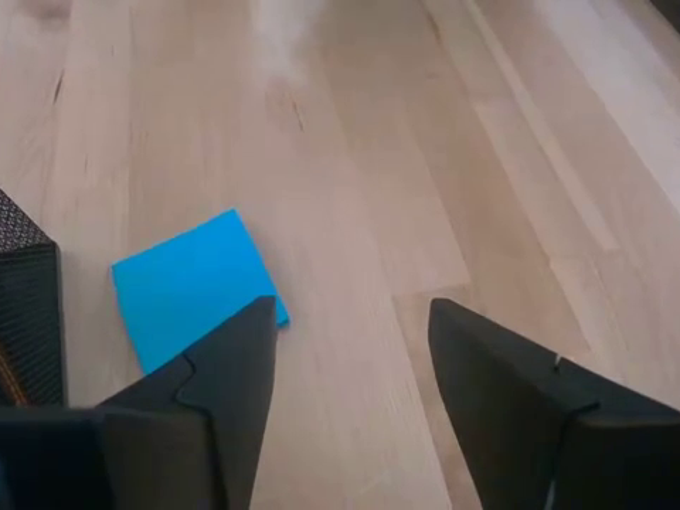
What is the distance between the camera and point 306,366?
0.756 feet

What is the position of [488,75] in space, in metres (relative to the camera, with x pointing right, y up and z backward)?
(0.110, 0.134, -0.347)

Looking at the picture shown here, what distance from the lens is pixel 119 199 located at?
0.27m

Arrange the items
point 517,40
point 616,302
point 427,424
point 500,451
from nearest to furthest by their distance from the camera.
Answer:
point 500,451 → point 427,424 → point 616,302 → point 517,40

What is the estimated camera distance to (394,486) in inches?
8.12

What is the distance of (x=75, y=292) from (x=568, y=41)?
40.1 centimetres

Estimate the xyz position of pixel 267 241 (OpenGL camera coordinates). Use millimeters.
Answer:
(-43, 8, -264)

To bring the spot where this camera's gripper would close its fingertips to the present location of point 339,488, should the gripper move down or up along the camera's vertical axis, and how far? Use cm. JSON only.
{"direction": "down", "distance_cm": 8.6}

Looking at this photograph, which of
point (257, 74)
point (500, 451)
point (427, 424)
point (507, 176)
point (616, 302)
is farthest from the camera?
point (257, 74)

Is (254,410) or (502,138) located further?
(502,138)

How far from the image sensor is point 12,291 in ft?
0.64

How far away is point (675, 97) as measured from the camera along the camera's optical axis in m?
0.35

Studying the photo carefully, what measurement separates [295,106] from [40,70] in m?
0.20

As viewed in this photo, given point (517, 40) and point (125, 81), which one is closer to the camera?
point (125, 81)

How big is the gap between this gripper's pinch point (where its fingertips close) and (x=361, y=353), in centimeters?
13.0

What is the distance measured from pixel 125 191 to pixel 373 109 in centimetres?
17.5

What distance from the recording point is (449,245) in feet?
0.89

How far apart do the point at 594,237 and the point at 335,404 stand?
18.4 centimetres

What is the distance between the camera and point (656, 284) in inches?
10.49

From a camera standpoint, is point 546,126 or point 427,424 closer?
point 427,424

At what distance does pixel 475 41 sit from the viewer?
36.6cm

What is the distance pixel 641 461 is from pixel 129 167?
0.979 feet

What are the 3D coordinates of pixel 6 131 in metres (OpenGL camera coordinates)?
(-0.227, 0.084, -0.294)

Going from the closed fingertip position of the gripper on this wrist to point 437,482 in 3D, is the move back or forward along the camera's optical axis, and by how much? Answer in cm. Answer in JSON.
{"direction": "forward", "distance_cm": 9.9}

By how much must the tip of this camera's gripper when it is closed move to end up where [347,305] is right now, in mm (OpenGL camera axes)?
(0, -8, -139)

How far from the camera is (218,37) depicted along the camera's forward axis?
35.3cm

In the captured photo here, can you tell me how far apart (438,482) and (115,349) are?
6.69 inches
